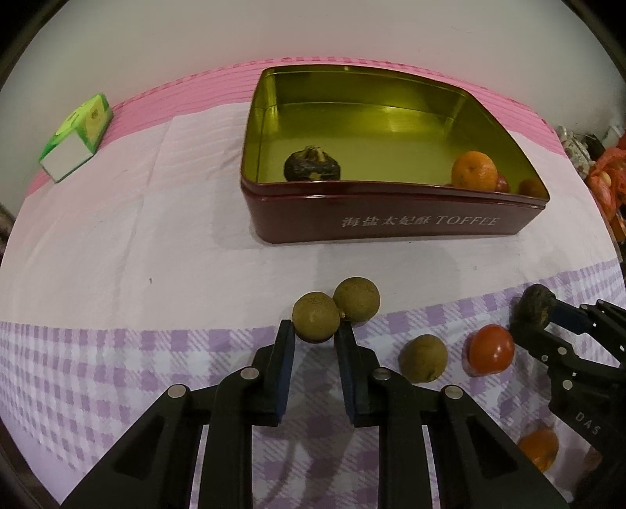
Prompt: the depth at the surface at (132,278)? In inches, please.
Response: 5.3in.

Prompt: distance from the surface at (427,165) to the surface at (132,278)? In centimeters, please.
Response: Straight line: 25.7cm.

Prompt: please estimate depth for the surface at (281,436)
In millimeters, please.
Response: The surface at (281,436) sits about 103mm away.

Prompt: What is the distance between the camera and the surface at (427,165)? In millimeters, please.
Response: Approximately 185mm.

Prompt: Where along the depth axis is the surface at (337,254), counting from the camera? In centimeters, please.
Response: About 14.7cm.

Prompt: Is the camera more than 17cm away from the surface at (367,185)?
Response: nope

